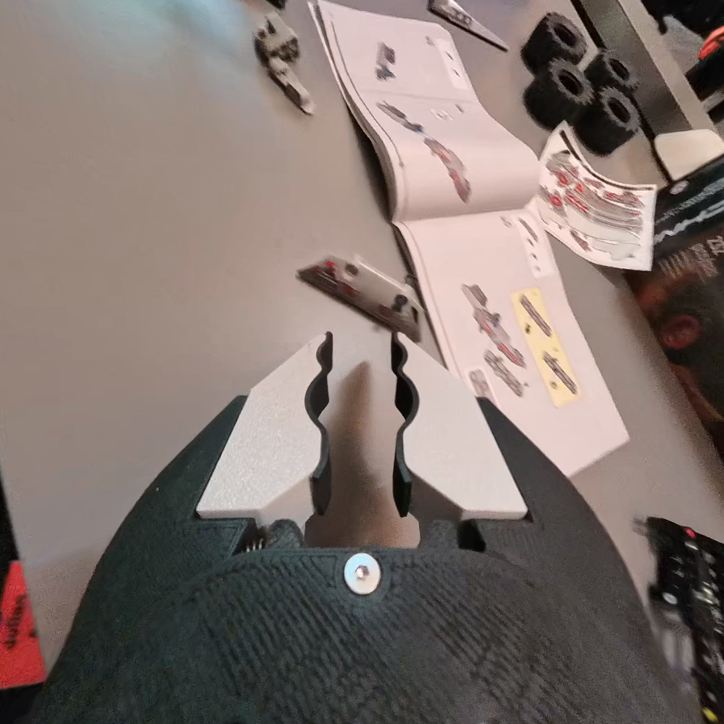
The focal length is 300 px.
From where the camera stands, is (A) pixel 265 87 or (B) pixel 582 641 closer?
(B) pixel 582 641

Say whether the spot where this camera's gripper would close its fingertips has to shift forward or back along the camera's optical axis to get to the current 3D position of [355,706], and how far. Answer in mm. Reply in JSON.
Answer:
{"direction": "back", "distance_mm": 115}

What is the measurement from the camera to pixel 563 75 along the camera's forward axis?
0.924 feet

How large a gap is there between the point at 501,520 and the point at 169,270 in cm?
17.6

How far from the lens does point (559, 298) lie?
23.6cm

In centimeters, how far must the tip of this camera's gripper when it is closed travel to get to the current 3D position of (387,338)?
3.5

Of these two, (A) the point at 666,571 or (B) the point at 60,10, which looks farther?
(A) the point at 666,571

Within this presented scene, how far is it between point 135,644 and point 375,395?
5.44 inches

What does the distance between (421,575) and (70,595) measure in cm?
14.8

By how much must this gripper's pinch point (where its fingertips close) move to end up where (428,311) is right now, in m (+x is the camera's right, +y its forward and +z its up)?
(0.042, 0.042, 0.018)

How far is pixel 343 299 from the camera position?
0.182m

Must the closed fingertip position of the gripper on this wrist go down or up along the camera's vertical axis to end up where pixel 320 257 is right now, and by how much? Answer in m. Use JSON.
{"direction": "up", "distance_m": 0.049}

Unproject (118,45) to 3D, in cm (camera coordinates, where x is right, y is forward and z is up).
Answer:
(-14.1, 17.6, 18.3)

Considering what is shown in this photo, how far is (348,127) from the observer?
0.703 feet

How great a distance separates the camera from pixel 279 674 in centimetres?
4.0

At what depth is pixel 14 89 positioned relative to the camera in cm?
15.3

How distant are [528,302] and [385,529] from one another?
0.184 metres

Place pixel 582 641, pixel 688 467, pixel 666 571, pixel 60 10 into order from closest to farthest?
pixel 582 641
pixel 60 10
pixel 666 571
pixel 688 467

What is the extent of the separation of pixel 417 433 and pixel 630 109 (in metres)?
0.420

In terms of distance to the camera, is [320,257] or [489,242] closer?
[320,257]

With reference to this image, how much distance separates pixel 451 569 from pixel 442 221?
21.6 centimetres

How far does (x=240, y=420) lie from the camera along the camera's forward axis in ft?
0.275

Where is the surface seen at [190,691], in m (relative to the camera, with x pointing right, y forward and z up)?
(-0.022, 0.038, -0.042)

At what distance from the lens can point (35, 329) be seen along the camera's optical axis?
0.132 m

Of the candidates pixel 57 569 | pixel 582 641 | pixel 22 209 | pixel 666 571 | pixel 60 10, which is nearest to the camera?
pixel 582 641

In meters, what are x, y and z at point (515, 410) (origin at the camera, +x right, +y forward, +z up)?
(0.100, 0.199, -0.032)

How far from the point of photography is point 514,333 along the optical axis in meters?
0.215
